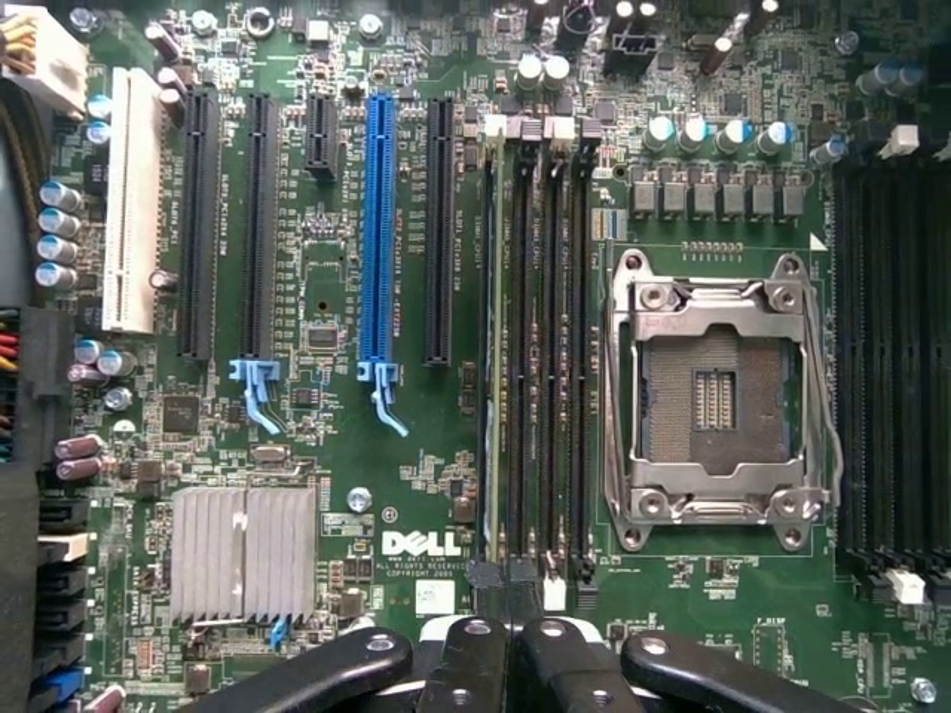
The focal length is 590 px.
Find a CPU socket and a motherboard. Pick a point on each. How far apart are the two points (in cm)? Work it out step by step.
CPU socket: at (718, 422), depth: about 20.2 cm
Motherboard: at (440, 290), depth: about 19.9 cm
Offset in the image plane: about 10.6 cm
Depth offset = 20.2 - 19.9 = 0.3 cm
Straight-line distance = sqrt(offset in the image plane^2 + depth offset^2) = sqrt(10.6^2 + 0.3^2) = 10.6 cm
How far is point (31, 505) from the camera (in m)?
0.171
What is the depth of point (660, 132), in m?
0.200
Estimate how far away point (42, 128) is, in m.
0.198
